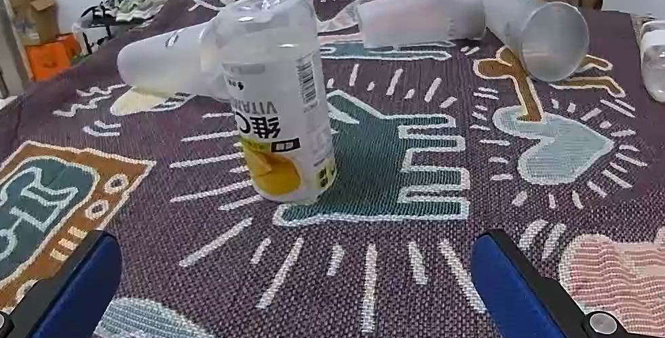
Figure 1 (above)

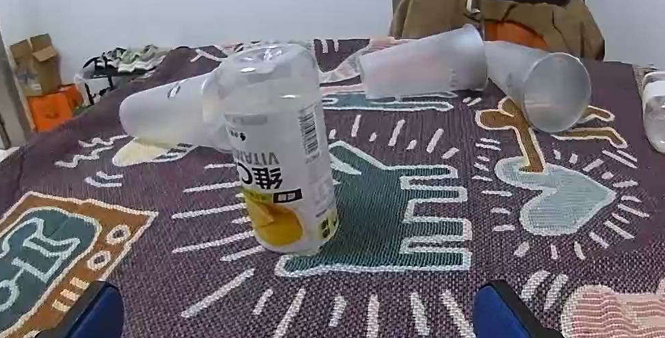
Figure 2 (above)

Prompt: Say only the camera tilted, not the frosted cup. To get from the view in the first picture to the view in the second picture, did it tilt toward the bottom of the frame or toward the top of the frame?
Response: toward the top of the frame

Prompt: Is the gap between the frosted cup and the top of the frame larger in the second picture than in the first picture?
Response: yes

